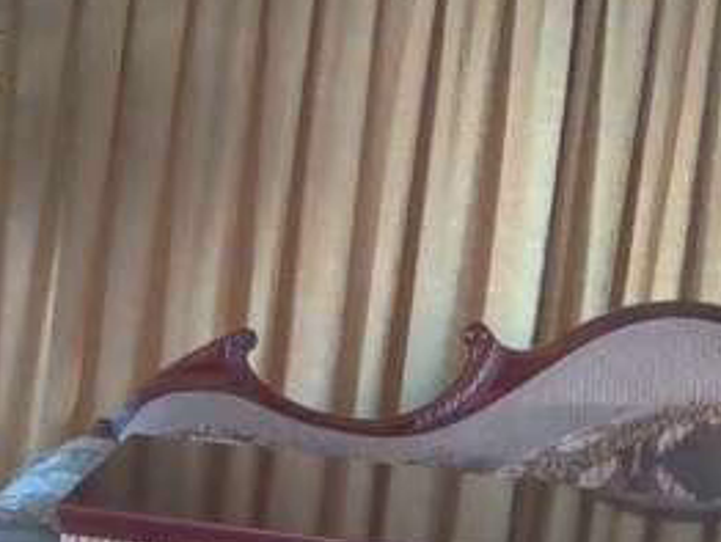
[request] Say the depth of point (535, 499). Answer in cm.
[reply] Roughly 133.9 cm from the viewpoint.
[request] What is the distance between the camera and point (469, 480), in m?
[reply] The depth is 1.401 m.
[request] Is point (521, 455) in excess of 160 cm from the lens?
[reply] Yes
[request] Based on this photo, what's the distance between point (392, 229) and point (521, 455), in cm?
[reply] ~89.7 cm
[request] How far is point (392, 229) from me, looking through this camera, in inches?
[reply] Around 125.5 in.
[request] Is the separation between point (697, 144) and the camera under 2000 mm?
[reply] No
